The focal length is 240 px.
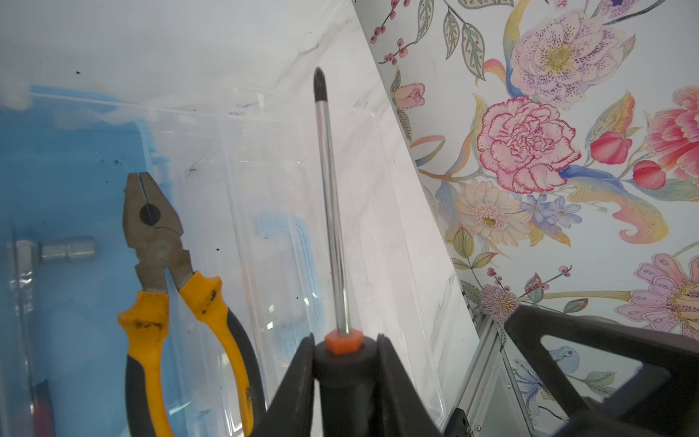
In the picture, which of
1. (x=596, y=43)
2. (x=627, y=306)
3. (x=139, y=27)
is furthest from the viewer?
(x=627, y=306)

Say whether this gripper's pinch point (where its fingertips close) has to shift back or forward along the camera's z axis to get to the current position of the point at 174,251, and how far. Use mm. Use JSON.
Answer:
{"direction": "forward", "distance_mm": 37}

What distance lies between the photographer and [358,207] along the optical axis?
351 millimetres

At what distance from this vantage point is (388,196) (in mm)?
396

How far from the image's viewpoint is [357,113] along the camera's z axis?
1.278ft

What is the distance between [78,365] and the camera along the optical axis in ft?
0.527

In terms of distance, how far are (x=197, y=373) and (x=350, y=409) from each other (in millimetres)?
185

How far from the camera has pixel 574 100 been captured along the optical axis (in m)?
0.352

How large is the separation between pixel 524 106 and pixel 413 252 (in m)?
0.282

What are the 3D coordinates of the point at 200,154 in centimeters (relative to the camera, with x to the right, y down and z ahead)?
(-13.9, -5.1, 23.4)

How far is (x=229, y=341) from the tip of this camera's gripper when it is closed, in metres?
0.081

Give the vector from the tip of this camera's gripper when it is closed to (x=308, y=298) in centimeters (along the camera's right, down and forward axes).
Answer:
(-4.1, 3.9, 18.0)

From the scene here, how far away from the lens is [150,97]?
0.217 meters

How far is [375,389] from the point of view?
0.082 metres

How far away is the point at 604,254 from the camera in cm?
38.5

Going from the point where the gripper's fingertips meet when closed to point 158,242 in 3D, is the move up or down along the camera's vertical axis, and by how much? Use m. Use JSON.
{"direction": "up", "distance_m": 0.036}

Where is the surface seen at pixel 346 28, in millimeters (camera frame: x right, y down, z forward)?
(0, -291, 415)

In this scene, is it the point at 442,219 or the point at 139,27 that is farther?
the point at 442,219

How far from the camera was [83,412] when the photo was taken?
0.520ft

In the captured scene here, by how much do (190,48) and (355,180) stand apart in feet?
0.761

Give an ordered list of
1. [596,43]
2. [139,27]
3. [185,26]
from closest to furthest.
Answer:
[139,27]
[185,26]
[596,43]

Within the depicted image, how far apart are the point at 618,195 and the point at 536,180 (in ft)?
0.323

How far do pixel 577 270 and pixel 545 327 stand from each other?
0.424 metres

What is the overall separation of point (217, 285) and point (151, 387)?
0.049 m

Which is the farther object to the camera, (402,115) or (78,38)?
(402,115)

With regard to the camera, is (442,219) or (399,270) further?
(442,219)

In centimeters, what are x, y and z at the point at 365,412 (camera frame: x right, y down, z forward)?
(0.6, 6.0, 7.9)
